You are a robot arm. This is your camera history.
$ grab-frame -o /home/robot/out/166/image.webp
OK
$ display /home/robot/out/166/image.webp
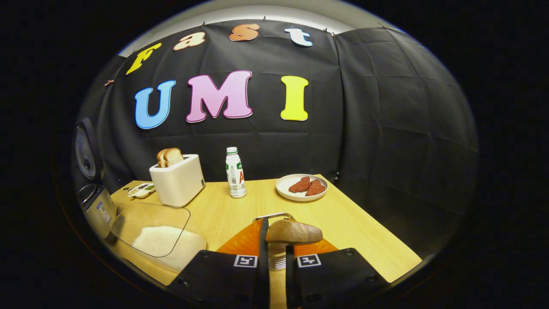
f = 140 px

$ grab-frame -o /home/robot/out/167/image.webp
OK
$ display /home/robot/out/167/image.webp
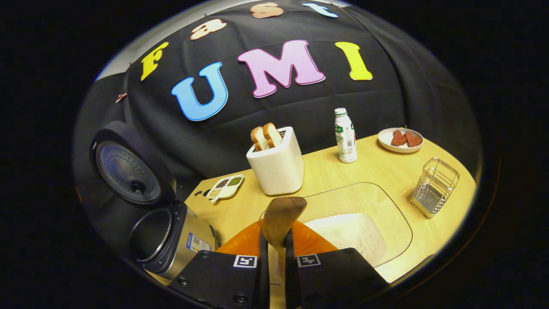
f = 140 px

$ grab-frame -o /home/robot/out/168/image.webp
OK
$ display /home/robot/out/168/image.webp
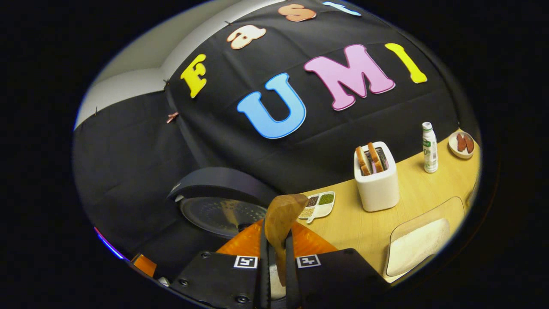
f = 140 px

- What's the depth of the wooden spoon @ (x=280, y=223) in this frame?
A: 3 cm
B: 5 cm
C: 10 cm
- C: 10 cm
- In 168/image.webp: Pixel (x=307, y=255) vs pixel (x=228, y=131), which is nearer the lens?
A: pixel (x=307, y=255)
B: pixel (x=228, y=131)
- A: pixel (x=307, y=255)
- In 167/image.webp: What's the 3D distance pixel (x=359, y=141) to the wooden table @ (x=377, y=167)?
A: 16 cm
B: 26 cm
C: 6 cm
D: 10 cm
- B: 26 cm
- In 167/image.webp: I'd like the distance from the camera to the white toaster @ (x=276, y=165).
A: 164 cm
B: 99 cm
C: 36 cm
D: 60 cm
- C: 36 cm
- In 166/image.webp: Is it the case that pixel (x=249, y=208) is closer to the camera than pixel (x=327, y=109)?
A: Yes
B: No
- A: Yes
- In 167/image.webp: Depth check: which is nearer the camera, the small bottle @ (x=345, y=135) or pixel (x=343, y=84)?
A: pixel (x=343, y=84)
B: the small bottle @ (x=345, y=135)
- B: the small bottle @ (x=345, y=135)
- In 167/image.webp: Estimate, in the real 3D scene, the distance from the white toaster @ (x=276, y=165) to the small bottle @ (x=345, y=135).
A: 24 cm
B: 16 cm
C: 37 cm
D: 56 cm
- A: 24 cm
